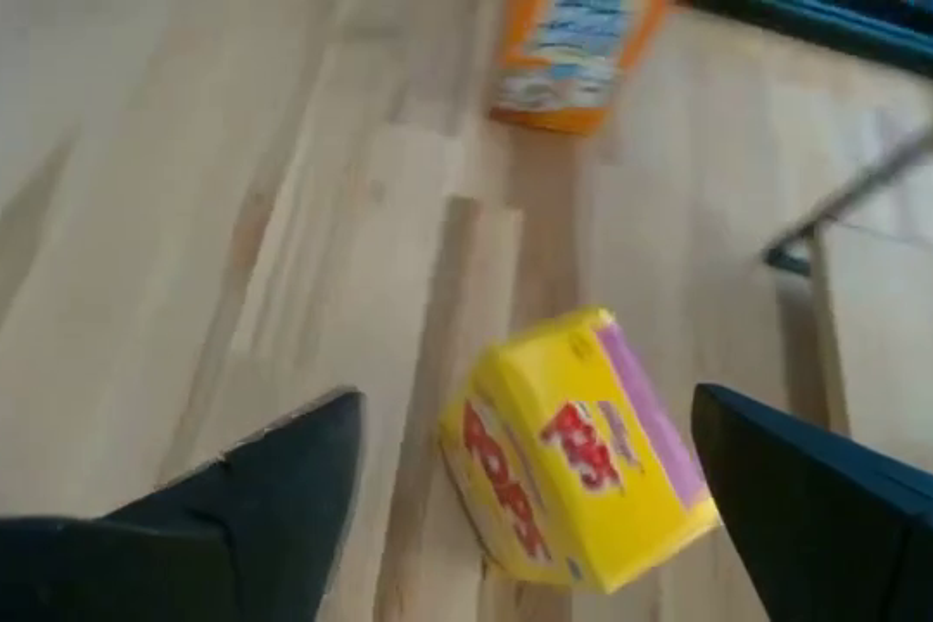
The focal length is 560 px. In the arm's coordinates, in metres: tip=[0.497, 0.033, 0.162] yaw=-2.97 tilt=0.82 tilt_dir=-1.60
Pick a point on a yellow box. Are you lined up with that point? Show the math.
Yellow box: pixel (584, 453)
Spot straight below the gripper: (432, 505)
Error right in the image ≈ 0.024 m
Error up in the image ≈ 0.000 m
Image right, in the arm's axes = (cos(yaw), sin(yaw)) = (cos(-2.97), sin(-2.97)) = (-0.985, -0.171)
Image up, in the arm's axes = (-sin(yaw), cos(yaw)) = (0.171, -0.985)
Move = error right × image right + error up × image up = 0.024 × (-0.985, -0.171) + 0.000 × (0.171, -0.985) = (-0.024, -0.004) m
New position = tip + move = (0.497, 0.033) + (-0.024, -0.004) = (0.473, 0.029) m
Length of the move = √((-0.024)² + (-0.004)²) = 0.024 m
Lined up (within 0.02 m)? 0.024 ≥ 0.02, so no
